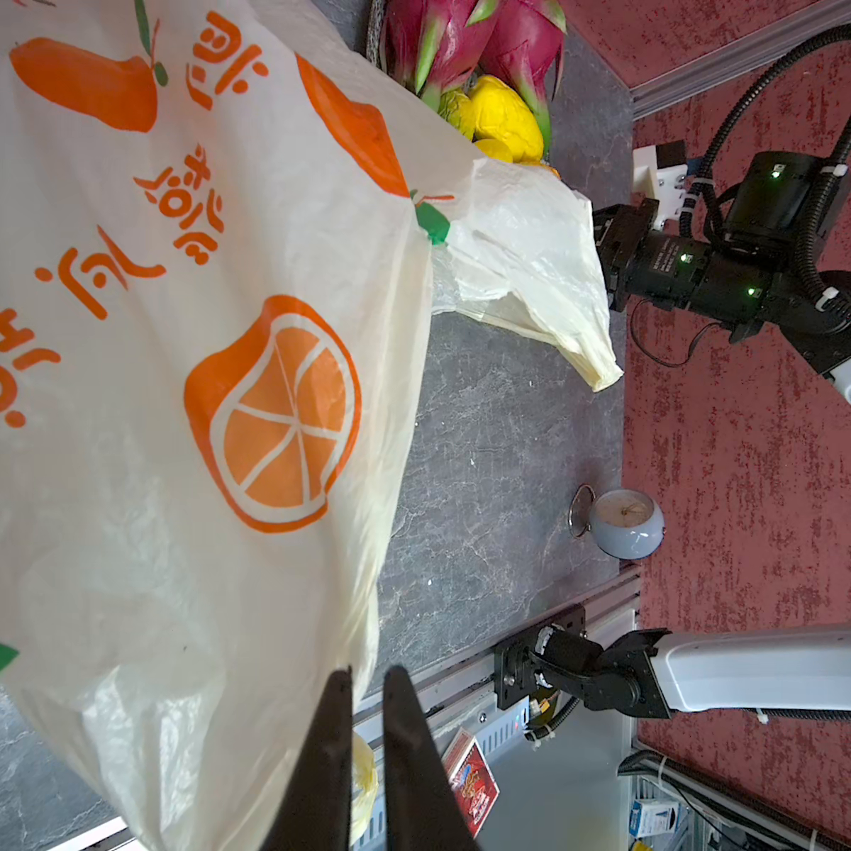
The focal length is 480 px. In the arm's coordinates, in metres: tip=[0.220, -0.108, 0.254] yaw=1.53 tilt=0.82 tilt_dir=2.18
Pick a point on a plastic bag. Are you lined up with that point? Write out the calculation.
Plastic bag: at (62, 330)
Going straight down, the gripper lands at: (97, 512)
Offset right in the picture ≈ -0.038 m
Offset up in the picture ≈ 0.076 m
Picture right, in the arm's axes = (cos(yaw), sin(yaw)) = (cos(1.53), sin(1.53)) = (0.041, 0.999)
Picture up, in the arm's axes = (-sin(yaw), cos(yaw)) = (-0.999, 0.041)
Move = offset right × picture right + offset up × picture up = -0.038 × (0.041, 0.999) + 0.076 × (-0.999, 0.041) = (-0.077, -0.035) m
New position = tip + move = (0.220, -0.108) + (-0.077, -0.035) = (0.143, -0.143) m
Length of the move = √((-0.077)² + (-0.035)²) = 0.085 m
Lined up (within 0.02 m)? 0.085 ≥ 0.02, so no
